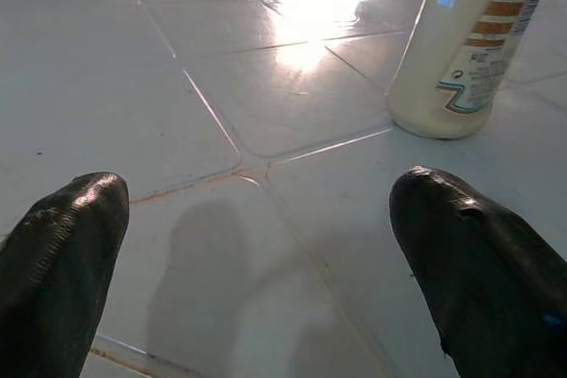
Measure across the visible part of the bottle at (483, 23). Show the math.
Actual size ≈ 4.6 cm
Edge pixels: (423, 2), (521, 37)
Size in the image = sqrt((521 - 423)^2 + (37 - 2)^2) = 104 px
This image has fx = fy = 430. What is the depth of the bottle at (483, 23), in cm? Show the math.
Depth = focal length * actual size / size in the image = 430 * 4.6 / 104 = 19.0 cm
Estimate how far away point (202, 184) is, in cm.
18.0
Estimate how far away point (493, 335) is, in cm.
6.7
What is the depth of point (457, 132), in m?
0.221
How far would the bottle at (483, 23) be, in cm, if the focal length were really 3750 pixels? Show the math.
Depth = focal length * actual size / size in the image = 3750 * 4.6 / 104 = 165.9 cm
